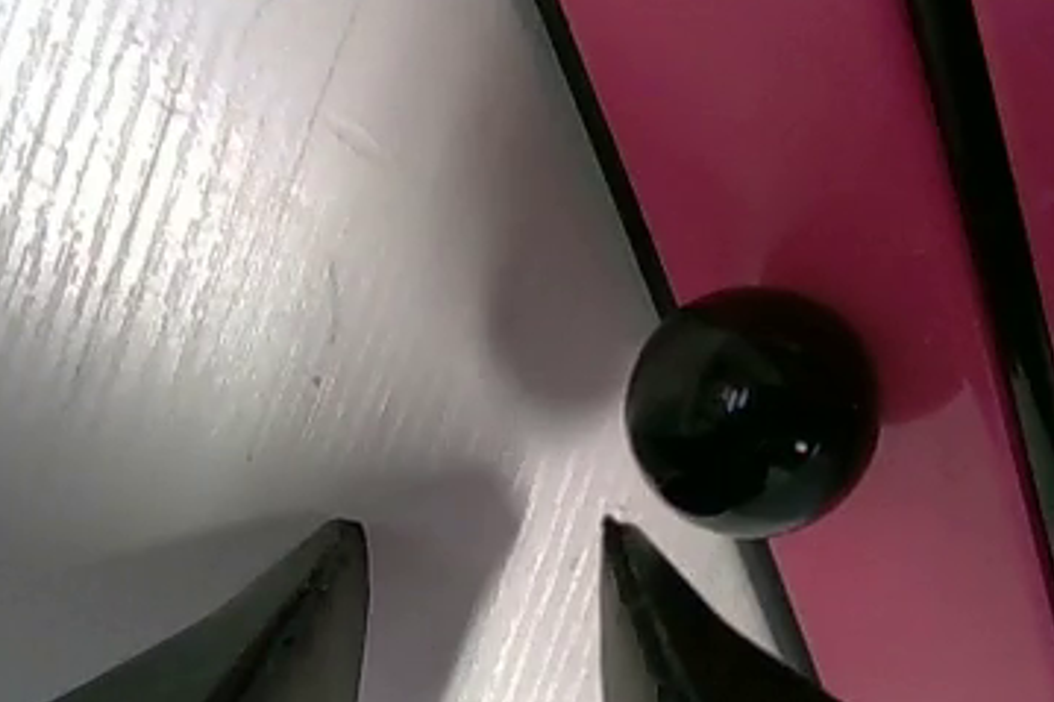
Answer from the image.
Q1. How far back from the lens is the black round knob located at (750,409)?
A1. about 0.120 m

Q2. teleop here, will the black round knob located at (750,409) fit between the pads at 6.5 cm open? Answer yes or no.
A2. yes

